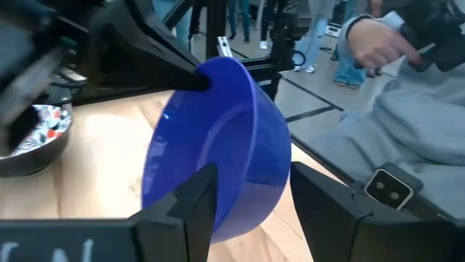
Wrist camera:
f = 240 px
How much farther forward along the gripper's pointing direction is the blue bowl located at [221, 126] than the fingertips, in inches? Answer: Estimated 3.2 in.
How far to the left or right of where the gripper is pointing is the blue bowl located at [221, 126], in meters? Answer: For the blue bowl located at [221, 126]: 0.020 m left.
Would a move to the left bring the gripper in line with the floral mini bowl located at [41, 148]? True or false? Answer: True.
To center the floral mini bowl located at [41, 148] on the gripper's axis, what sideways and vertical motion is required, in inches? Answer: In the gripper frame, pointing the fingers straight at the floral mini bowl located at [41, 148] calls for a shift of 8.9 in left and 1.9 in down.
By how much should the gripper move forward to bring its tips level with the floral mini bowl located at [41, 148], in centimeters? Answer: Around 14.0 cm forward.
